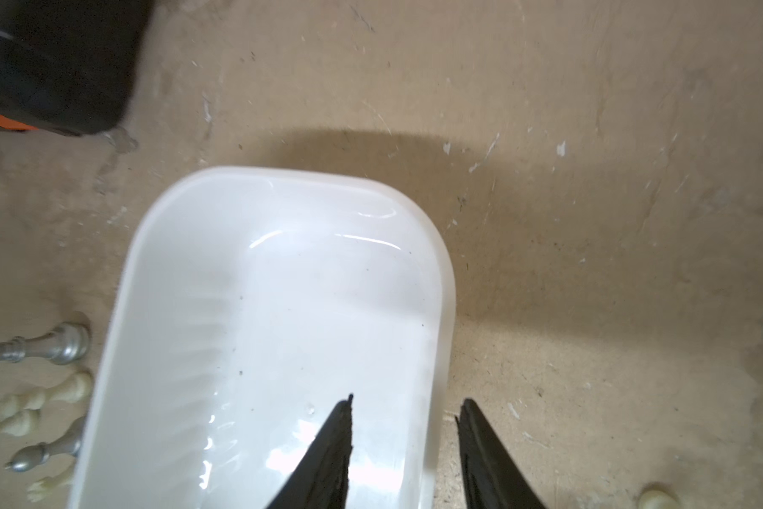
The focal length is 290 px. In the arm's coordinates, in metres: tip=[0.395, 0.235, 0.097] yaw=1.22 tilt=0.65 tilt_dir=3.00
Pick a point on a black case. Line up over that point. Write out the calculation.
Black case: at (67, 43)
Where the gripper would land: (426, 367)
Error right in the picture ≈ -0.242 m
Error up in the picture ≈ 0.199 m
Picture right, in the arm's axes = (cos(yaw), sin(yaw)) = (cos(1.22), sin(1.22)) = (0.344, 0.939)
Picture up, in the arm's axes = (-sin(yaw), cos(yaw)) = (-0.939, 0.344)
Move = error right × picture right + error up × picture up = -0.242 × (0.344, 0.939) + 0.199 × (-0.939, 0.344) = (-0.270, -0.159) m
New position = tip + move = (0.395, 0.235) + (-0.270, -0.159) = (0.125, 0.076) m
Length of the move = √((-0.270)² + (-0.159)²) = 0.313 m
Lined up to begin with (within 0.02 m)? 0.313 ≥ 0.02, so no
